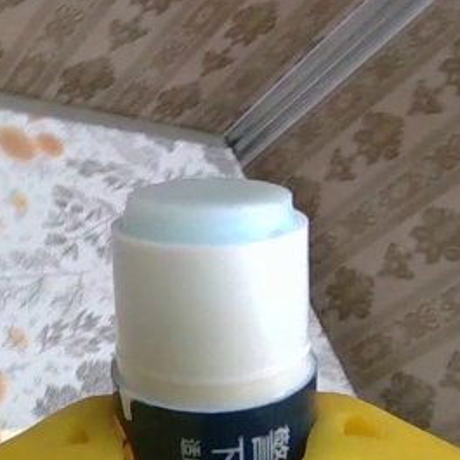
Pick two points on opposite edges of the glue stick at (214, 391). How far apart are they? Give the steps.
Real size ≈ 2.3 cm
Endpoints: (117, 391), (313, 391)
Apparent size = 313 − 117 = 196 px
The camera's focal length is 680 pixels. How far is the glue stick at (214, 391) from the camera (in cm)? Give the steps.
Depth = focal length × real size ÷ apparent size = 680 × 2.3 ÷ 196 = 8.0 cm
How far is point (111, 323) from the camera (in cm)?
57.3
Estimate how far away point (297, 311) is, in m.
0.078
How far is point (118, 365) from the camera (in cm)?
8.1
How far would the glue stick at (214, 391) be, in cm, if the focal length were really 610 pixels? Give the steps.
Depth = focal length × real size ÷ apparent size = 610 × 2.3 ÷ 196 = 7.2 cm
